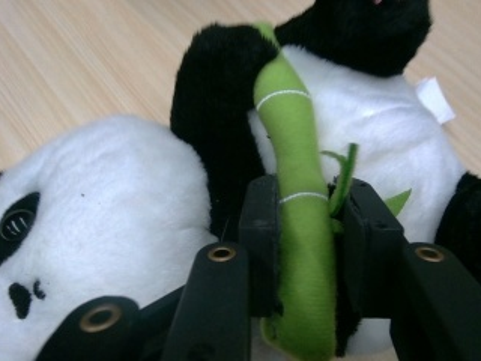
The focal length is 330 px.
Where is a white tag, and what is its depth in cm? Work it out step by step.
Location: (435, 97)
Edge pixels: (422, 79), (445, 122)
Apparent size = √((445 − 422)² + (122 − 79)²) = 49 px
Real size ≈ 3.9 cm
Depth = focal length × real size / apparent size = 330 × 3.9 / 49 = 26.3 cm
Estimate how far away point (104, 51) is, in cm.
24.3
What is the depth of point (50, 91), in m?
0.228
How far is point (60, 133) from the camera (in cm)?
21.7
